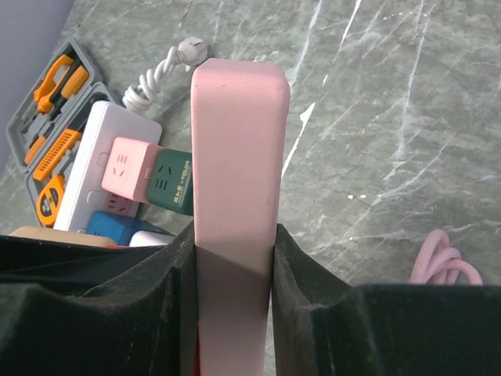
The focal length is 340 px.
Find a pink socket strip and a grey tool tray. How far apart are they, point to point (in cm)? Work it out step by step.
Pink socket strip: pixel (239, 92), depth ≈ 9.2 cm
Grey tool tray: pixel (20, 139), depth ≈ 55.9 cm
Gap across the image ≈ 38.5 cm
Depth gap = 55.9 - 9.2 = 46.7 cm
Straight-line distance = sqrt(gap across the image^2 + depth gap^2) = sqrt(38.5^2 + 46.7^2) = 60.5 cm
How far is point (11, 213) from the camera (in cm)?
55.4
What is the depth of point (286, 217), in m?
0.320
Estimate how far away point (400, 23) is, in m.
0.302
